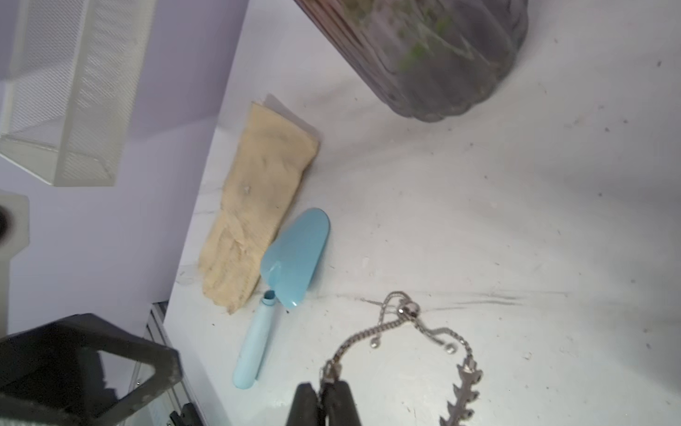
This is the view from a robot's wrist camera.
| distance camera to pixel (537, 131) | 7.9 inches |
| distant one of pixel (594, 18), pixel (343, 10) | pixel (594, 18) |
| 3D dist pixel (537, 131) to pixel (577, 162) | 1.1 inches |
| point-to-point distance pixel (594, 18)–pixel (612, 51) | 0.9 inches |
